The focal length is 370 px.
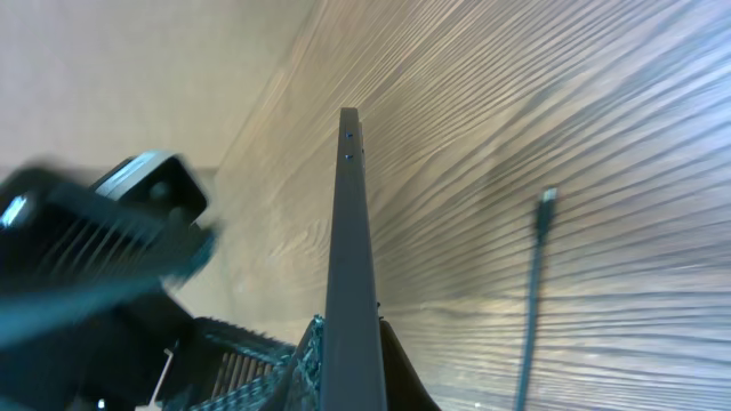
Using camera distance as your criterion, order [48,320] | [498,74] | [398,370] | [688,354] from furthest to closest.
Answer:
1. [498,74]
2. [688,354]
3. [48,320]
4. [398,370]

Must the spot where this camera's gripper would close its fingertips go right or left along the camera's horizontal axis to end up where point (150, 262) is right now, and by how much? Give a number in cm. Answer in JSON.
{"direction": "left", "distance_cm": 6.1}

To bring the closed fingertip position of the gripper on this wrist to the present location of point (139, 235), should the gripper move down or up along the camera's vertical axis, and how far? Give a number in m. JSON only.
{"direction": "up", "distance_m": 0.025}

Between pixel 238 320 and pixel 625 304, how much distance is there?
2.676 ft

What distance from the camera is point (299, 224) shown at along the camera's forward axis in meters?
0.544

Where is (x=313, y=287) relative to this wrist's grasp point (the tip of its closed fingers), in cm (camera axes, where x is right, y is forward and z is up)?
(-6.8, 42.7, -8.2)

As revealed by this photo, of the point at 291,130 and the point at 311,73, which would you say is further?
the point at 291,130

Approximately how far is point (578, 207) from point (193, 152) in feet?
2.547

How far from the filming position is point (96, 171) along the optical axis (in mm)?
798

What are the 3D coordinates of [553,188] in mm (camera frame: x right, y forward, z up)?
(121, 234, 9)

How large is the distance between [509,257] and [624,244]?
7.3 centimetres

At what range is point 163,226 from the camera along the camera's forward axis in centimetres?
11.5

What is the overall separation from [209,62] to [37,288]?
509 mm

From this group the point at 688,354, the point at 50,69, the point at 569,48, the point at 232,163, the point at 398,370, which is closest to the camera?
the point at 398,370

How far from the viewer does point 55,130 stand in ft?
2.036

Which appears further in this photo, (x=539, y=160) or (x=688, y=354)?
(x=539, y=160)

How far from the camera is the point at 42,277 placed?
3.99 inches

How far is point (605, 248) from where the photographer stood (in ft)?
0.692

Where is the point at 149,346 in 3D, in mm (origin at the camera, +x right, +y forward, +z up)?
(-106, 182, -71)

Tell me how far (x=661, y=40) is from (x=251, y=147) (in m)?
0.628

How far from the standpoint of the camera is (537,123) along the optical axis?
24.0 centimetres

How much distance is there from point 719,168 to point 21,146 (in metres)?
0.903

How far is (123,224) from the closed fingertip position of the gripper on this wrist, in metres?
0.083

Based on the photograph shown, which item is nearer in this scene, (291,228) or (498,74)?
(498,74)

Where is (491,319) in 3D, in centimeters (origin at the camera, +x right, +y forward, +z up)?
(9.8, 27.9, -8.7)

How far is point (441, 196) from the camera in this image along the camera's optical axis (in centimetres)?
31.3

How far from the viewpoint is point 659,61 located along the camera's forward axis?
7.29 inches
